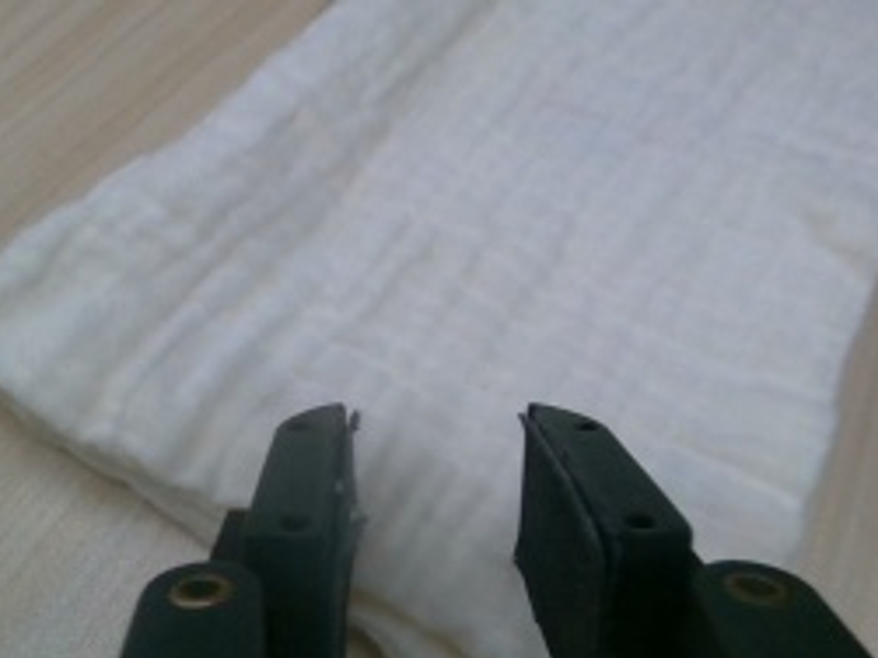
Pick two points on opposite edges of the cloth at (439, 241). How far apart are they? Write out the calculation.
True size ≈ 14.2 cm
Opposite edges: (196, 128), (830, 424)
Size in pixels = sqrt((830 - 196)^2 + (424 - 128)^2) = 700 px
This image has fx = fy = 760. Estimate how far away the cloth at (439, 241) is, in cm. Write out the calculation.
Distance = focal length * true size / size in pixels = 760 * 14.2 / 700 = 15.4 cm
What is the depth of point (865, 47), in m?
0.21
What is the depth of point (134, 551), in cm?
12.0
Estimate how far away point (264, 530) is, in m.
0.07
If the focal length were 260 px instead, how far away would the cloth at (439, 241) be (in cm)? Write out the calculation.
Distance = focal length * true size / size in pixels = 260 * 14.2 / 700 = 5.3 cm
